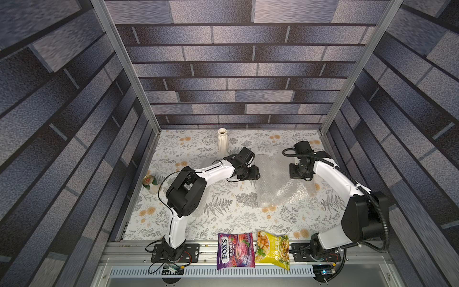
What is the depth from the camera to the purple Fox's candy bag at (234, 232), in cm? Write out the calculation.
True size ≈ 15.8 cm
Opposite edges: (217, 233), (252, 232)
Apparent size = sqrt((252 - 217)^2 + (233 - 232)^2) = 35 px
Focal length ≈ 170 px
Depth = focal length * true size / apparent size = 170 * 15.8 / 35 = 76.7 cm
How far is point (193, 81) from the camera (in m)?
0.999
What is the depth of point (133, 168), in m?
1.003
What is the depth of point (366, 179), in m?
0.873
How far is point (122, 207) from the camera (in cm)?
88.6
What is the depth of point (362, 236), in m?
0.440
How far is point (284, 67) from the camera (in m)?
0.939
